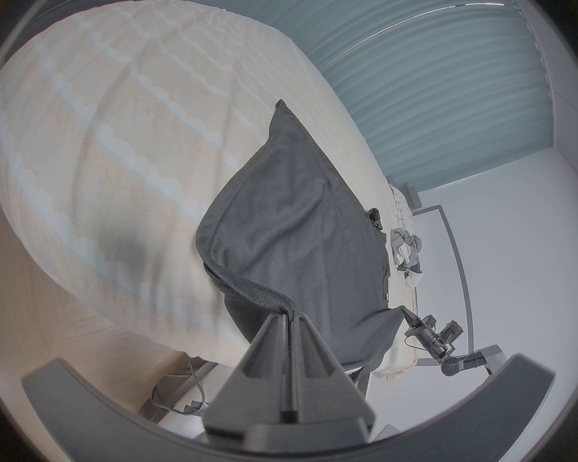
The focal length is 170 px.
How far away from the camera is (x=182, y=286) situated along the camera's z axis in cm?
11.4

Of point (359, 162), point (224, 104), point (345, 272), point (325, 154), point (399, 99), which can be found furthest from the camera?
point (399, 99)

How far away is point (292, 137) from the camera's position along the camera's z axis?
27.4cm

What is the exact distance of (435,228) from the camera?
1.355m

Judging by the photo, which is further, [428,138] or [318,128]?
[428,138]

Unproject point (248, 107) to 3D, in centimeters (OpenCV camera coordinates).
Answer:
(-6.4, -19.5, 22.0)

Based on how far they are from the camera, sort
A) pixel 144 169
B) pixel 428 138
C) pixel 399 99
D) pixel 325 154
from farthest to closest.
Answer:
pixel 428 138
pixel 399 99
pixel 325 154
pixel 144 169

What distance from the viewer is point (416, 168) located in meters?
1.525

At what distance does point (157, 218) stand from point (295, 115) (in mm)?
363

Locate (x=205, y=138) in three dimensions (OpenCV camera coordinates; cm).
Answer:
(-9.0, -10.1, 15.3)

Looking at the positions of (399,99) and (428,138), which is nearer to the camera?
(399,99)

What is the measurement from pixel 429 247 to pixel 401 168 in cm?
91.8

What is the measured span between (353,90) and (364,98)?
127mm

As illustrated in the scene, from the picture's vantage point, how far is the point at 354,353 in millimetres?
275

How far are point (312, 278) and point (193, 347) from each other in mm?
163

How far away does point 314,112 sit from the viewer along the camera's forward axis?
439 mm

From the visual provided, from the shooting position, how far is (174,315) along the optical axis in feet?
0.347

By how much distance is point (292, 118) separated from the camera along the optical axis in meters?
0.299

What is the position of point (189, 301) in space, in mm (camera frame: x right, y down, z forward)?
(-80, 58, 116)

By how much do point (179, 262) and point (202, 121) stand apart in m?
0.155

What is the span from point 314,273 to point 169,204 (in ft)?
0.637

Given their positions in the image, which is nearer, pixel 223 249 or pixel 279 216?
pixel 223 249

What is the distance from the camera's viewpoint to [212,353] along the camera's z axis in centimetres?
12.1
